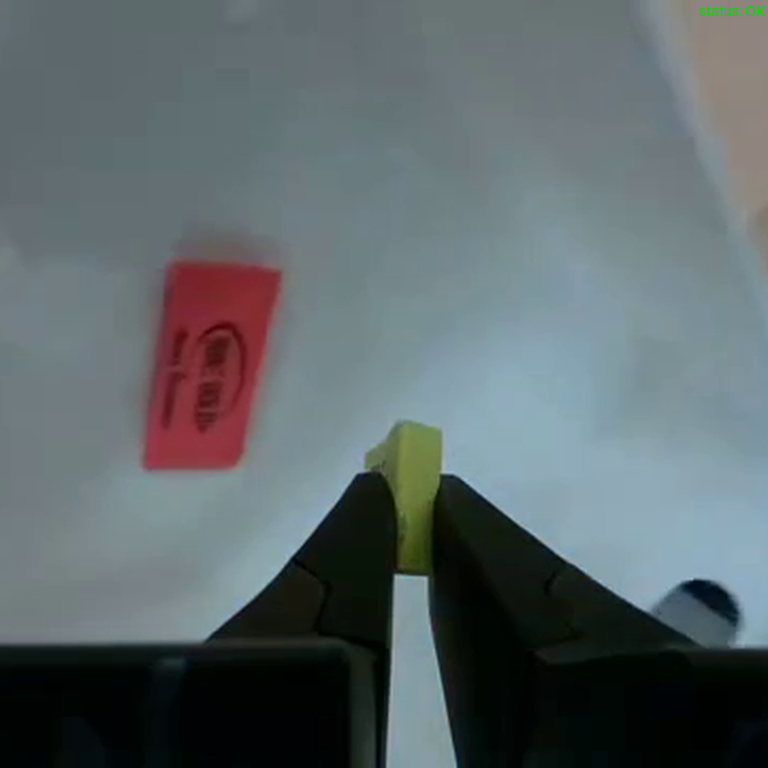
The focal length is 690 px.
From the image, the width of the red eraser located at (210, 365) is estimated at 2.1 centimetres.
